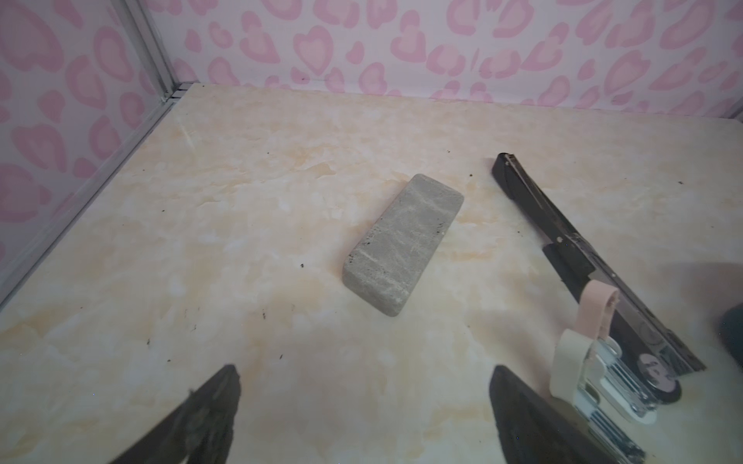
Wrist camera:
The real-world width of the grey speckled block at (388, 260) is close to six centimetres.
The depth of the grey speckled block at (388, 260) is twenty-four centimetres.
